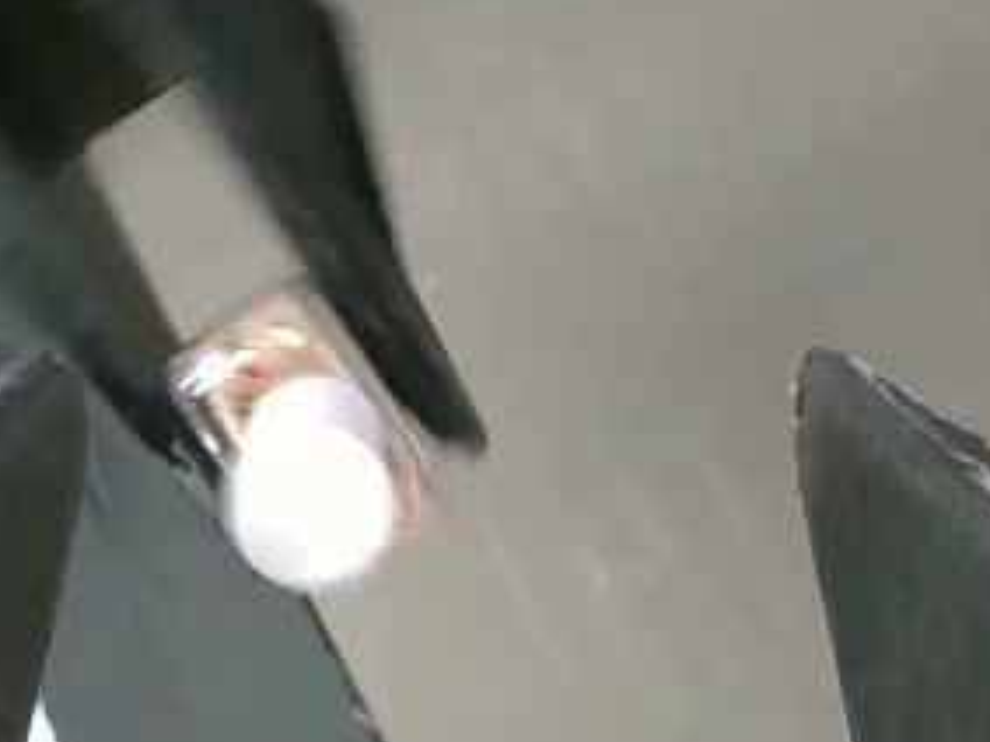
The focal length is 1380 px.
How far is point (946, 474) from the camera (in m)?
0.107
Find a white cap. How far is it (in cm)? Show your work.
Location: (309, 505)
Edges: (225, 483), (397, 483)
Size in pixels = 397 - 225 = 172 px
Real size: about 2.0 cm
Depth = focal length * real size / size in pixels = 1380 * 2.0 / 172 = 16.0 cm
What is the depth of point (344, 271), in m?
0.164
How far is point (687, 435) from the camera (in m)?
0.487
